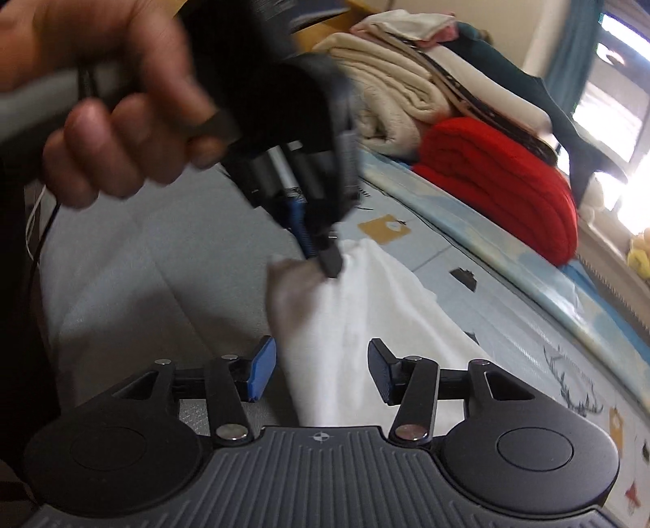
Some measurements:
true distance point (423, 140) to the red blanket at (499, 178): 27.0 cm
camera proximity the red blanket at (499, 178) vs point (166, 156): point (166, 156)
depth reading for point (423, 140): 84.9 cm
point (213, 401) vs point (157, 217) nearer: point (213, 401)
